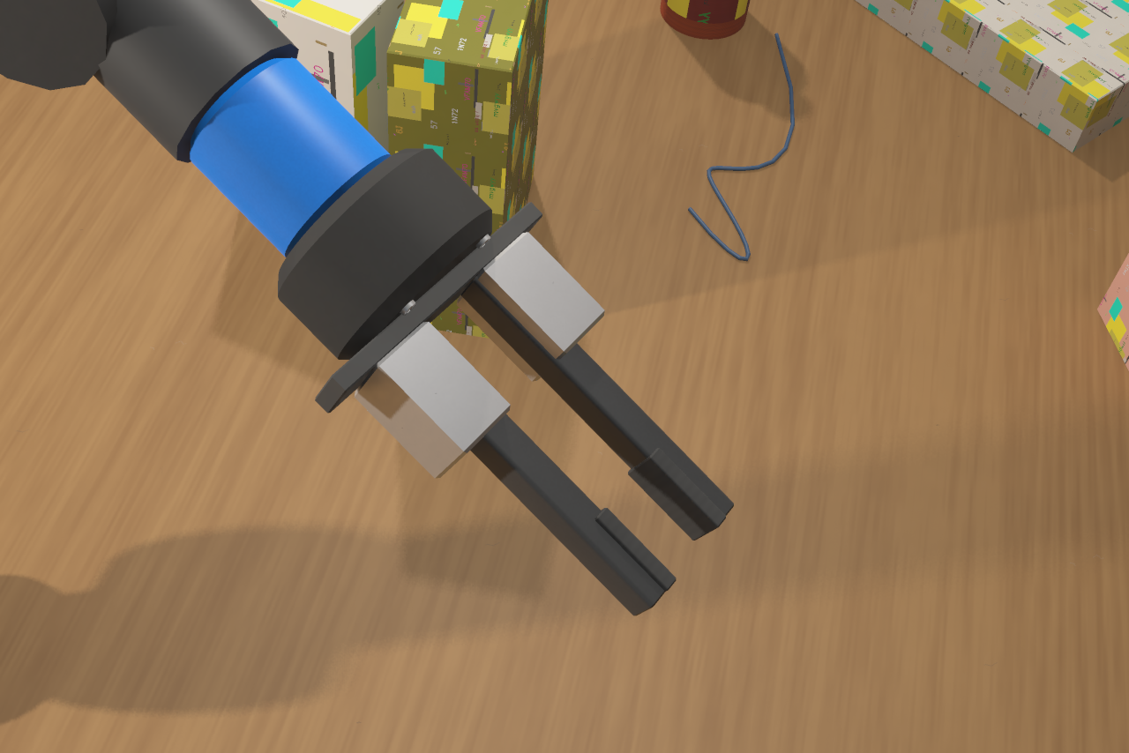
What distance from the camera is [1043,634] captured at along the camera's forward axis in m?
0.771

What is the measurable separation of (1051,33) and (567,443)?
51.1 centimetres

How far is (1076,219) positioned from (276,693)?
0.637 meters

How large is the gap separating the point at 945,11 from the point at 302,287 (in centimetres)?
80.5

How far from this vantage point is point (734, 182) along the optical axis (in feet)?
3.223

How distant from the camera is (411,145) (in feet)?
2.488

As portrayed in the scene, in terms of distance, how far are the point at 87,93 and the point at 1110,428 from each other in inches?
28.44

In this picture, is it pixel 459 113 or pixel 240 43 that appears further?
pixel 459 113

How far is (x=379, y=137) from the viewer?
0.878m

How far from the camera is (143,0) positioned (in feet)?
1.265

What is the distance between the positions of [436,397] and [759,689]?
0.407m

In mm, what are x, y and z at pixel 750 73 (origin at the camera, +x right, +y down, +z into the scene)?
(140, -229, 1060)

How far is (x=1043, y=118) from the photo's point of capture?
1037 mm

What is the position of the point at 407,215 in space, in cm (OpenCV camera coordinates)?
(-4.3, -4.4, 38.3)

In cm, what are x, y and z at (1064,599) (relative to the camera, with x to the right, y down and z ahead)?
(28.0, 12.5, 78.6)

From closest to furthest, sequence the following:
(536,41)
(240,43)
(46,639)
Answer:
(240,43) < (46,639) < (536,41)

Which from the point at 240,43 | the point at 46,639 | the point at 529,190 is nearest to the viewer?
the point at 240,43

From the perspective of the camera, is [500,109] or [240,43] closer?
[240,43]

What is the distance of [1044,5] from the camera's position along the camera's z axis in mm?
1061

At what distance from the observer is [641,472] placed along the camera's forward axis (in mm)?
421

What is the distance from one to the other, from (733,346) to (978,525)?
185 millimetres

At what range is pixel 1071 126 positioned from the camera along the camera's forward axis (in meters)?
1.021

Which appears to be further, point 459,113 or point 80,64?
point 459,113
